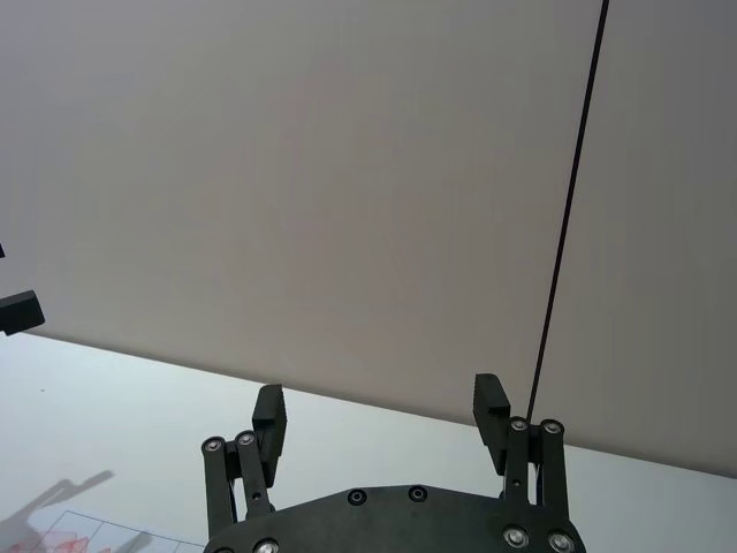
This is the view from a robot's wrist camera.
The real-world distance between the spot at pixel <440, 339> and the wall at <287, 173> is approximately 225 mm.
The z-distance from the camera to the spot at pixel <440, 339> is 461 mm.
From the spot at pixel <451, 447> to the white table at <115, 392> it is 344 mm.
The image puts the wall at <287, 173> at a depth of 441 mm.
The white table at <115, 392> lies at roughly 463 mm from the camera.
The image puts the spot at pixel <451, 447> at a depth of 427 mm.
The depth of the spot at pixel <168, 245> is 507 mm.
